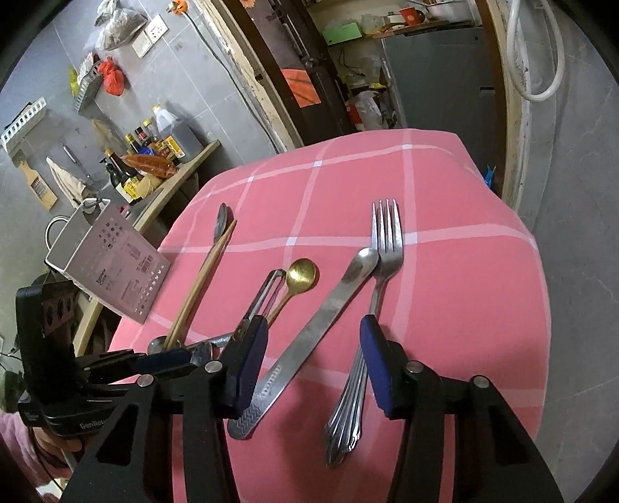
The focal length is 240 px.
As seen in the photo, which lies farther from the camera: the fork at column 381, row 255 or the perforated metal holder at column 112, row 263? I'd go with the perforated metal holder.
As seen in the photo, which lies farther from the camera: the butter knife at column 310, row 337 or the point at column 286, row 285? I'd go with the point at column 286, row 285.
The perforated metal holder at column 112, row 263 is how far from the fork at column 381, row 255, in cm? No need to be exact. Just about 30 centimetres.
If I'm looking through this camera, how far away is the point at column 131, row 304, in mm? Roughly 243 millimetres from the viewpoint.
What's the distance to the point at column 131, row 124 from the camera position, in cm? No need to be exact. I'd estimate 67 centimetres.
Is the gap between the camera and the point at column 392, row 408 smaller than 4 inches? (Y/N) Y
